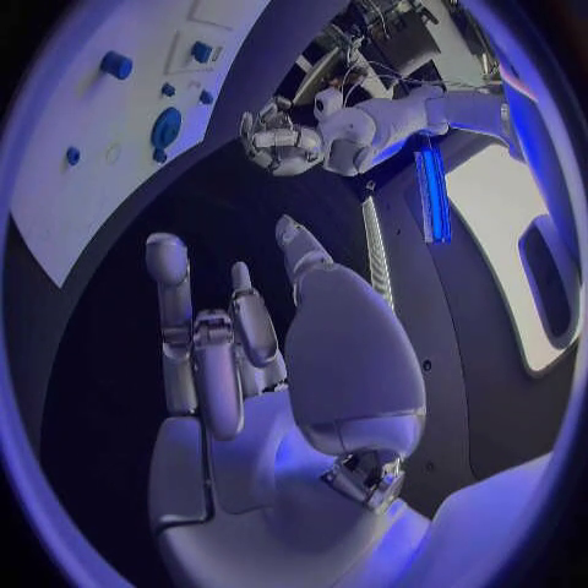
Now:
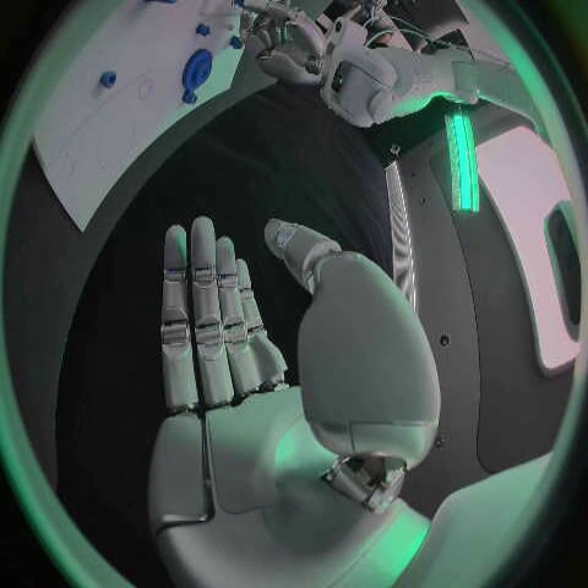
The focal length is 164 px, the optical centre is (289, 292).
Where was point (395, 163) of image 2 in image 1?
[370, 198]
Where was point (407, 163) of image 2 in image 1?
[382, 197]
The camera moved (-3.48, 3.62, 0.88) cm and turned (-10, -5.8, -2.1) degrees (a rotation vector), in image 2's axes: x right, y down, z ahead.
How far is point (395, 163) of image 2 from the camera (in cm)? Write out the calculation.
Match in image 1: (370, 198)
Lens distortion: too large to triangulate
Depth by eye ≈ 225.4 cm
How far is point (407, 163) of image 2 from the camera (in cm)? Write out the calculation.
Match in image 1: (382, 197)
Lens distortion: too large to triangulate
Depth by eye ≈ 201.4 cm
